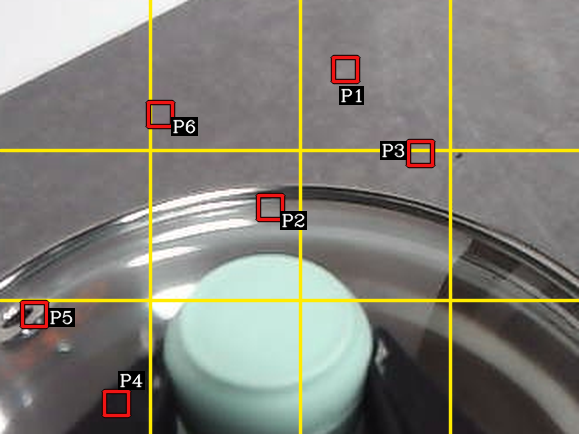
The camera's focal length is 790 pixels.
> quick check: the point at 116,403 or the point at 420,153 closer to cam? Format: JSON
{"answer": "point at 116,403"}
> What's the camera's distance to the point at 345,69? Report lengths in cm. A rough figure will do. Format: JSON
{"answer_cm": 54}
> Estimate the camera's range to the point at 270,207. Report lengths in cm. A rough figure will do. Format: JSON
{"answer_cm": 20}
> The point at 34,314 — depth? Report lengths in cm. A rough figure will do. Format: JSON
{"answer_cm": 18}
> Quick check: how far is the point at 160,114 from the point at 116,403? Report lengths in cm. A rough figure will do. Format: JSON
{"answer_cm": 43}
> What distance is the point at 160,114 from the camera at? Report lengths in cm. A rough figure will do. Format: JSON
{"answer_cm": 51}
